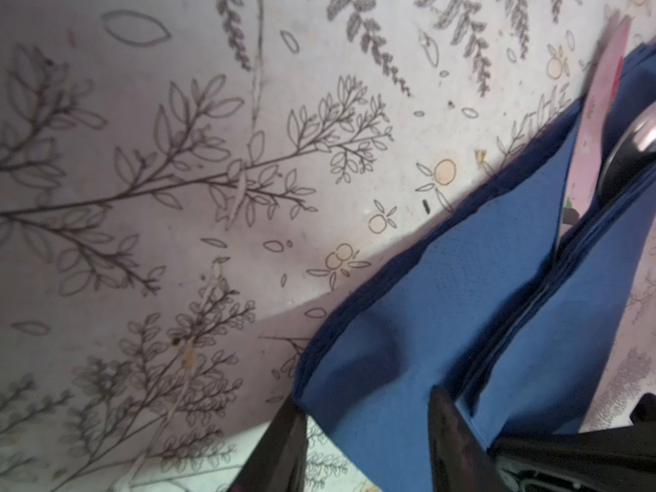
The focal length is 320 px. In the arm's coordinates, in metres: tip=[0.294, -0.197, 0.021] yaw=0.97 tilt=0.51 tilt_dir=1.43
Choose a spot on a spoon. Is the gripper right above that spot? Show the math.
Spoon: pixel (651, 135)
Where the gripper would land: (361, 395)
Error right in the image: about 0.129 m
Error up in the image: about 0.072 m
Image right, in the arm's axes = (cos(yaw), sin(yaw)) = (cos(0.97), sin(0.97)) = (0.565, 0.825)
Image up, in the arm's axes = (-sin(yaw), cos(yaw)) = (-0.825, 0.565)
Move = error right * image right + error up * image up = 0.129 * (0.565, 0.825) + 0.072 * (-0.825, 0.565) = (0.013, 0.147) m
New position = tip + move = (0.294, -0.197) + (0.013, 0.147) = (0.307, -0.050) m
Length of the move = sqrt(0.013^2 + 0.147^2) = 0.148 m
Lined up (within 0.02 m)? 0.148 >= 0.02, so no
